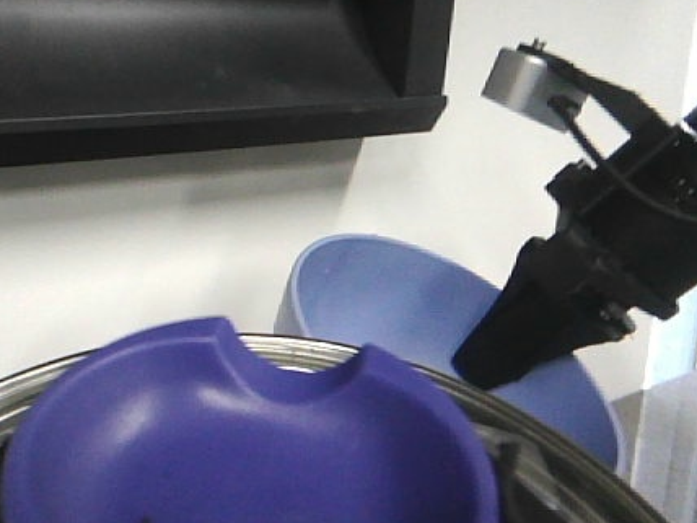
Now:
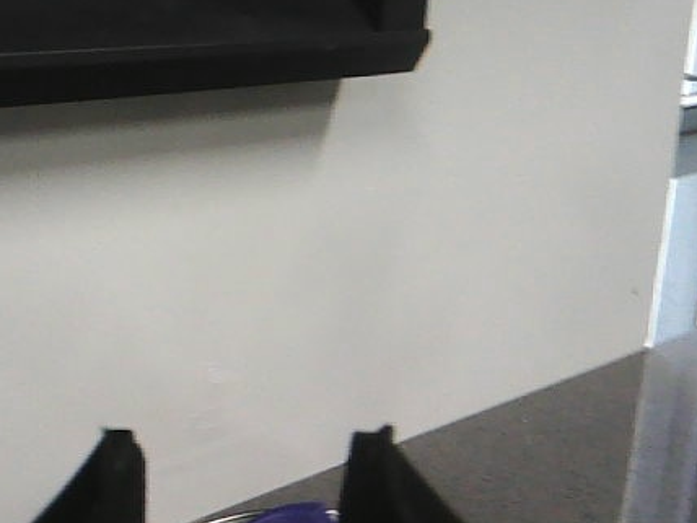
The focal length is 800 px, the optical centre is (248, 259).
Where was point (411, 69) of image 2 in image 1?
[429, 129]
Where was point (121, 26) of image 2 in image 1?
[181, 92]
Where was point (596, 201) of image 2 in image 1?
hidden
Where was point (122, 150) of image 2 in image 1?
[172, 198]
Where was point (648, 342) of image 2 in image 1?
[645, 385]
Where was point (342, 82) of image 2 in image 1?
[366, 140]
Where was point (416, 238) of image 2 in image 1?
hidden
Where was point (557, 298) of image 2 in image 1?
hidden
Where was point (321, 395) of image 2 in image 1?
hidden
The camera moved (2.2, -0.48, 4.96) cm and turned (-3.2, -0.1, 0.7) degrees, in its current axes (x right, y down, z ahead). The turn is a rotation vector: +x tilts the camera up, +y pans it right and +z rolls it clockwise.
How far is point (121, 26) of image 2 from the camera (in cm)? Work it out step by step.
In image 1: (181, 92)
Lens distortion: small
Corrected for the turn = (181, 92) rotated by (3.2, 0.1, -0.7) degrees = (179, 46)
Disparity in x = 179 − 121 = 58 px
Pixels from centre = 179 − 248 = -69 px
Depth = (focal length × move right − pixels from centre × move ahead) ÷ disparity = (800 × 2.2 − (-69) × 4.96) ÷ 58 = (1760 − (-342.24)) ÷ 58 = 2102.24 ÷ 58 = 36.2 cm
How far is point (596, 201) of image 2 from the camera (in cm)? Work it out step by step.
In image 1: hidden, so can't triangulate
Depth ≈ 68.4 cm
